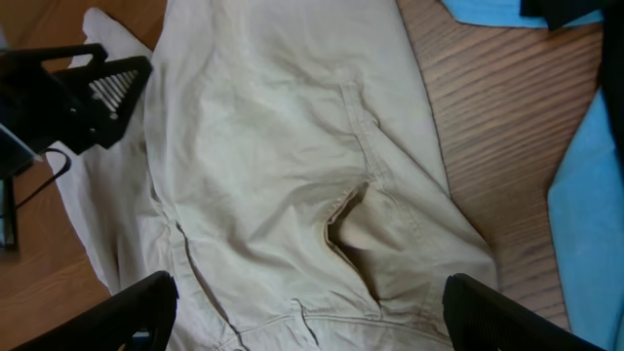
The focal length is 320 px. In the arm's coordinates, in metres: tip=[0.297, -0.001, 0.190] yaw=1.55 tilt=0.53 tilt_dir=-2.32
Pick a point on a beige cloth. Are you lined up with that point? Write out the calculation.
Beige cloth: at (271, 195)
Where the gripper would land: (402, 196)
Error right in the image ≈ -0.135 m
Error up in the image ≈ -0.008 m
Image right, in the arm's axes = (cos(yaw), sin(yaw)) = (cos(1.55), sin(1.55)) = (0.021, 1.000)
Image up, in the arm's axes = (-sin(yaw), cos(yaw)) = (-1.000, 0.021)
Move = error right * image right + error up * image up = -0.135 * (0.021, 1.000) + (-0.008) * (-1.000, 0.021) = (0.005, -0.135) m
Goal = tip + move = (0.297, -0.001) + (0.005, -0.135) = (0.302, -0.136) m
Distance to move = sqrt(0.005^2 + (-0.135)^2) = 0.135 m
Lined up (within 0.02 m)? 0.135 >= 0.02, so no
